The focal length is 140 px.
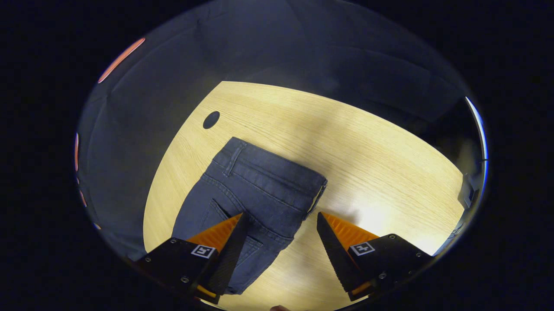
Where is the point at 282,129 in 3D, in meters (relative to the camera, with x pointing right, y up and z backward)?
(0.009, 0.057, -0.235)

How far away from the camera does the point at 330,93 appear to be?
621 millimetres

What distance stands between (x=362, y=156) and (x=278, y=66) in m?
0.513

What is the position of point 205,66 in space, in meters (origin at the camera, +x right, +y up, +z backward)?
(-0.230, 0.333, -0.301)

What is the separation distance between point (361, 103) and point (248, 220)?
86.4cm

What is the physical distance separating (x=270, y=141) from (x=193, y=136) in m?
0.238

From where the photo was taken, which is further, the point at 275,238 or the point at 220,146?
the point at 220,146

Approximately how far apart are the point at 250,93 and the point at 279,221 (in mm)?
324

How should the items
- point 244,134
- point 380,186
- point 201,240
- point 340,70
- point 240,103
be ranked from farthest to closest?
1. point 340,70
2. point 240,103
3. point 244,134
4. point 380,186
5. point 201,240

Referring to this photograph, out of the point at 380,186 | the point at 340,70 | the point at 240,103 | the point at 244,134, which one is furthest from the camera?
the point at 340,70

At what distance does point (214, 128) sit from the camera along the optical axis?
0.987ft

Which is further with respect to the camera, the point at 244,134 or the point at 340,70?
the point at 340,70

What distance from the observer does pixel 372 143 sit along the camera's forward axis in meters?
0.173

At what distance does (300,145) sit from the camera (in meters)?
0.212

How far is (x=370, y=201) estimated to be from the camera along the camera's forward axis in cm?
14.6

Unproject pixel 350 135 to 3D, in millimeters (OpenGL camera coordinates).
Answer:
(112, 41, -190)

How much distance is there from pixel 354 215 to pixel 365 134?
136 millimetres

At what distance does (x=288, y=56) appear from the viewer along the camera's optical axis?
0.400 metres

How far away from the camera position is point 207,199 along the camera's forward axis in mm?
205

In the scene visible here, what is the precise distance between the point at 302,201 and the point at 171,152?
1.389 feet

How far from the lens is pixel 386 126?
0.174 metres

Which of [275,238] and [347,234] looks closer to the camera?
[347,234]

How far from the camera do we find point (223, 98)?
348 mm
